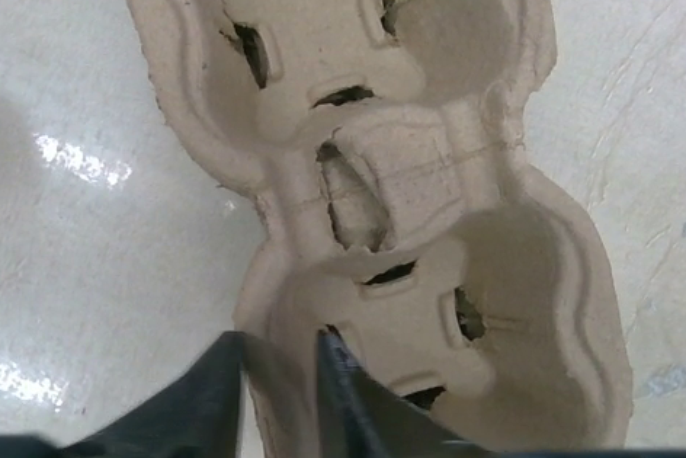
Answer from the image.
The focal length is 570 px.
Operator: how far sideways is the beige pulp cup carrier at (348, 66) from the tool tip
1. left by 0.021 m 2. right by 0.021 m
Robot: 2. right by 0.021 m
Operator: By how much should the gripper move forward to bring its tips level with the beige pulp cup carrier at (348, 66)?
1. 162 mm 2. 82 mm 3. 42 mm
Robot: 2. 82 mm
